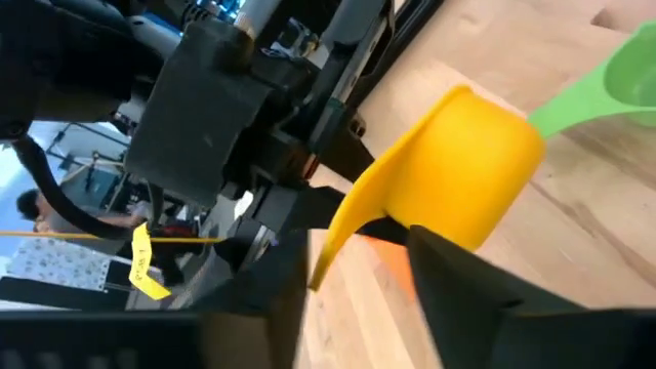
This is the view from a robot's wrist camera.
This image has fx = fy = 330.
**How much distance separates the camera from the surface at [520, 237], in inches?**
About 11.1 in.

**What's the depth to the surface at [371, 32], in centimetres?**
Depth: 16.0 cm.

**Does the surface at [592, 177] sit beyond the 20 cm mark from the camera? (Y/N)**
Y

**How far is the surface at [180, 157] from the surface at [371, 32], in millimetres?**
105 mm

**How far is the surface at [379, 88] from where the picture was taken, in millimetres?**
Close to 558 mm.

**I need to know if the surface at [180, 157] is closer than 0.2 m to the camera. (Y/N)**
Y

